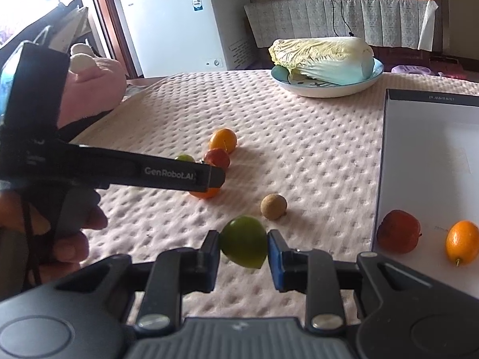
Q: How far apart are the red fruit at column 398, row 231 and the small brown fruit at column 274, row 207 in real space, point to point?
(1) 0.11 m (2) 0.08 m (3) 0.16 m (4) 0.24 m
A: (1) 0.11 m
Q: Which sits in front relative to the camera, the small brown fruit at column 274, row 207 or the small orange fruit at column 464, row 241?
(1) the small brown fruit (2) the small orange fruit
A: (2) the small orange fruit
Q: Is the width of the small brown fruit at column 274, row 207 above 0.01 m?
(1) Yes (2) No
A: (1) Yes
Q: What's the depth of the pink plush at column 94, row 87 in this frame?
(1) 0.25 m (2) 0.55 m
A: (2) 0.55 m
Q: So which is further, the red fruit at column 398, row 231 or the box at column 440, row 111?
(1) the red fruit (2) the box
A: (2) the box
